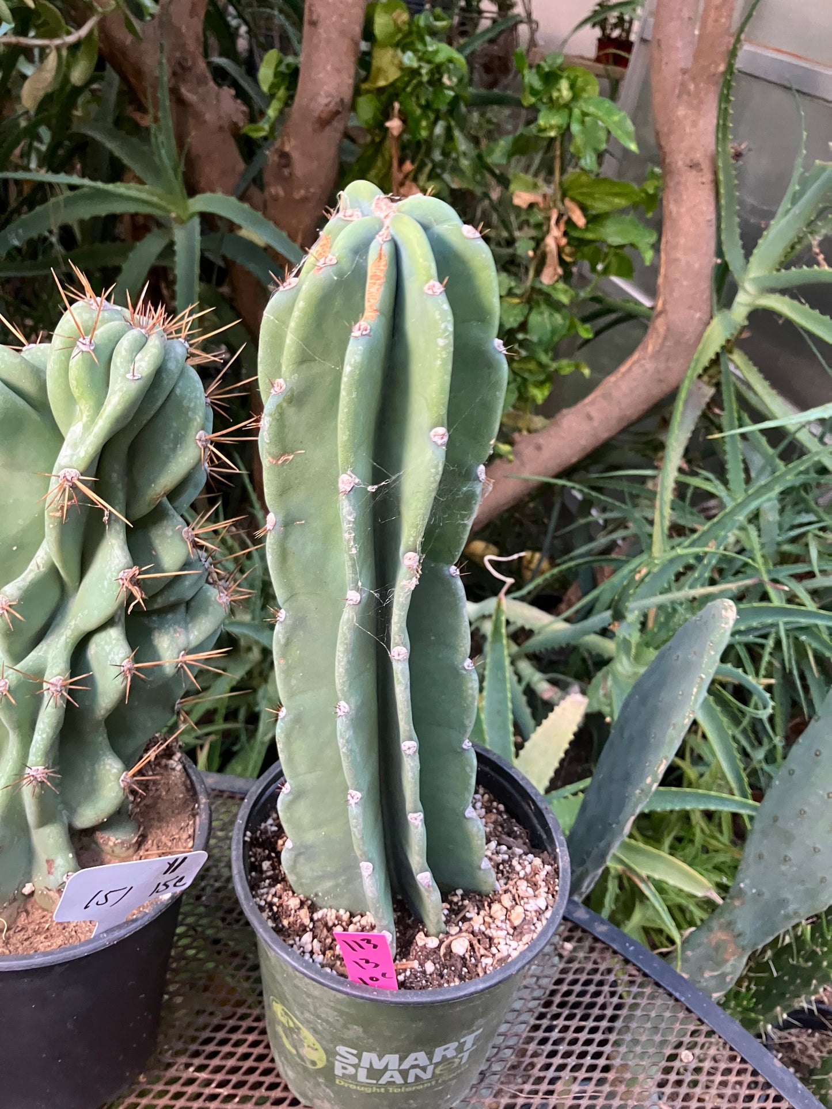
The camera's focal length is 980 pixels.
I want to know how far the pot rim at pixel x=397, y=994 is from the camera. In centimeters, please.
45.9 cm.
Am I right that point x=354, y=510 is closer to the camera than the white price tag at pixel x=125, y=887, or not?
Yep.
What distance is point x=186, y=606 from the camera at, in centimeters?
52.6 cm.
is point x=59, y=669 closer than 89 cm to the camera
Yep.
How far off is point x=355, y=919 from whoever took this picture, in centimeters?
52.7 cm.
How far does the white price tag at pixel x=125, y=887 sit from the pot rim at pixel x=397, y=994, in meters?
0.143 m.
